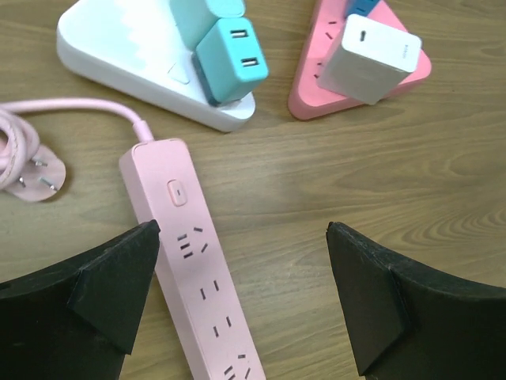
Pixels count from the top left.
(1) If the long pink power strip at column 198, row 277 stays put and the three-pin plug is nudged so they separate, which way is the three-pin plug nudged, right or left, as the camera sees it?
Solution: left
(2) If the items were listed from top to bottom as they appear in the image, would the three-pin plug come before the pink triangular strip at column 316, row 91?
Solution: no
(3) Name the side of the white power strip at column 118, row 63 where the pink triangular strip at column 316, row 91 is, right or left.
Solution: right
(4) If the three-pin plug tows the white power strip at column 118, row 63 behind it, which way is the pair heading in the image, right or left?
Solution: left
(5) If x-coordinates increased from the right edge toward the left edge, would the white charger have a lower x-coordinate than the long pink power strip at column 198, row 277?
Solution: yes
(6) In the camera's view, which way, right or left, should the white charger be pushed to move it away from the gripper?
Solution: right
